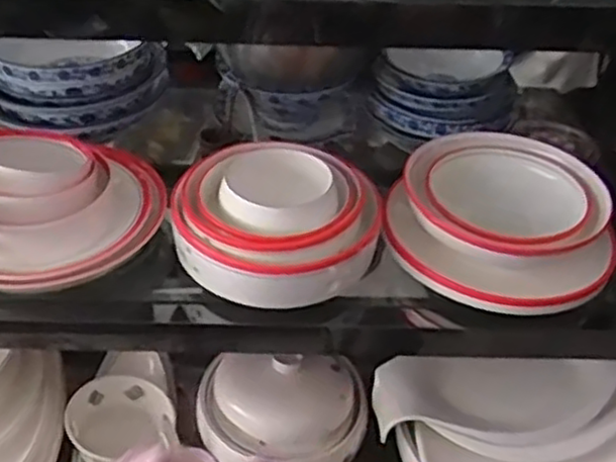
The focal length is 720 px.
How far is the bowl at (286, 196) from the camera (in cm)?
88.5
